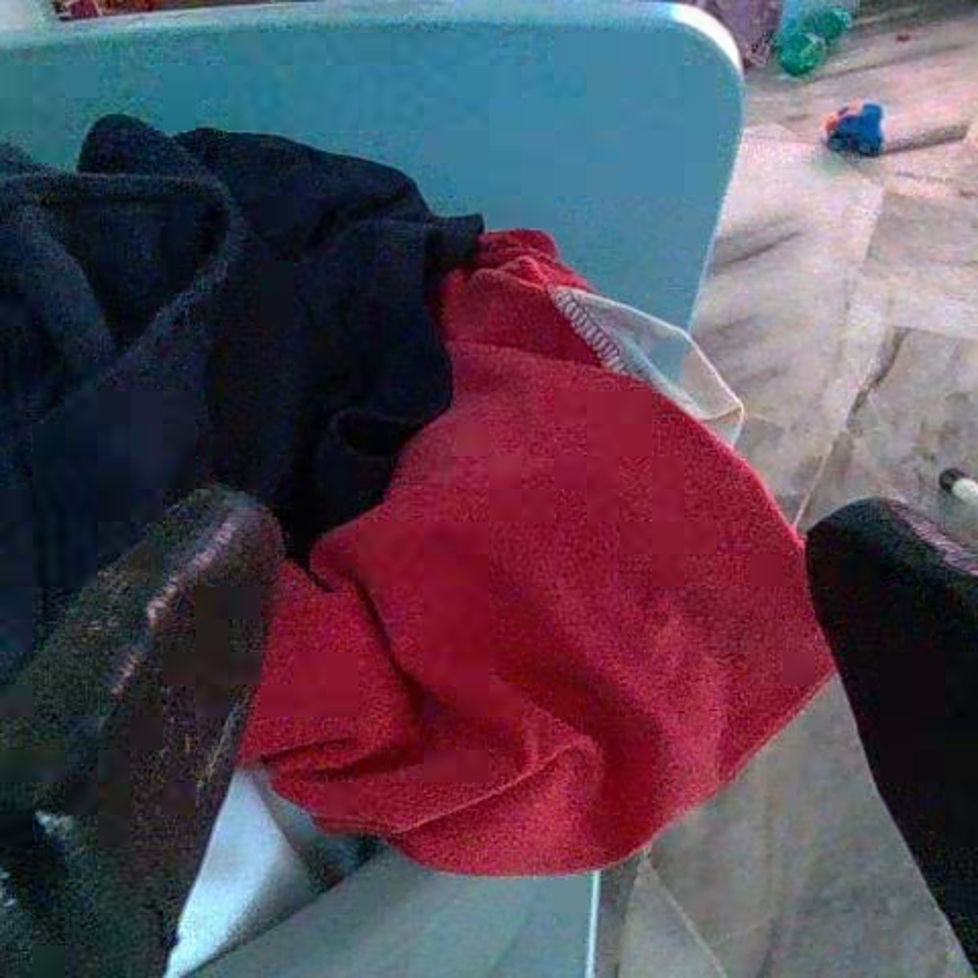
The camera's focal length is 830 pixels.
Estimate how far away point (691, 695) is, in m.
0.161
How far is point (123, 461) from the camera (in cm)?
18.6
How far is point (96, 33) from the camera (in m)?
0.331
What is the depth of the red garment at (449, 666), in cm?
17.1
